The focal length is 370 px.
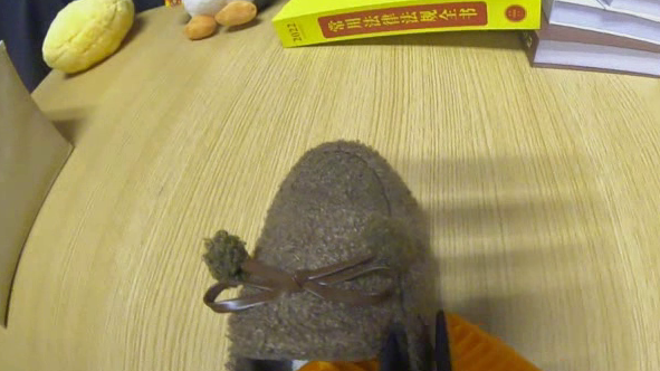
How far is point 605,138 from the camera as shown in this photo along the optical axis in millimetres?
211

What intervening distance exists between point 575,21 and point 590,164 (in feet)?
0.499

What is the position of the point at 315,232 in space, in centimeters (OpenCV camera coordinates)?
(-0.7, 2.3, 15.8)

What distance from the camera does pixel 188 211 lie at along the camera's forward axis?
0.862 ft

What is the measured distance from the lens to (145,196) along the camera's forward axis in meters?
0.283

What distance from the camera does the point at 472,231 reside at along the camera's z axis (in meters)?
0.201

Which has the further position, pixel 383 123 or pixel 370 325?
pixel 383 123

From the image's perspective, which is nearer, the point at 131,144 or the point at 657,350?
the point at 657,350

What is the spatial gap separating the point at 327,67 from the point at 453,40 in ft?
0.412

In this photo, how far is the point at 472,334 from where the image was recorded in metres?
0.121

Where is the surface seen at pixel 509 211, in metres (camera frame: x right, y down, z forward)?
(0.107, 0.019, 0.202)

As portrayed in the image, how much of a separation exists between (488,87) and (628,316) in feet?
0.726

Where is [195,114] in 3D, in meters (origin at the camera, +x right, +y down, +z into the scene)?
(-0.131, -0.074, 0.330)

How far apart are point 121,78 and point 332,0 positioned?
0.314 meters

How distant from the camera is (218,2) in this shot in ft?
1.284

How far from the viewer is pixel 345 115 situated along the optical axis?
0.280m

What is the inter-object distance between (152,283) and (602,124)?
0.359m

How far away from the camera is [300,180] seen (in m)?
0.183

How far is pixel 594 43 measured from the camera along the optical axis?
0.777 ft

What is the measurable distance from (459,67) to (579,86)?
0.107m

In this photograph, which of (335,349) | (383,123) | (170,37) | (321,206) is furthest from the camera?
(170,37)

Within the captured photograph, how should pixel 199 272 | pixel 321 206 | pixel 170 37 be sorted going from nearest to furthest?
pixel 321 206 → pixel 199 272 → pixel 170 37

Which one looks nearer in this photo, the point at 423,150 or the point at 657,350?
the point at 657,350
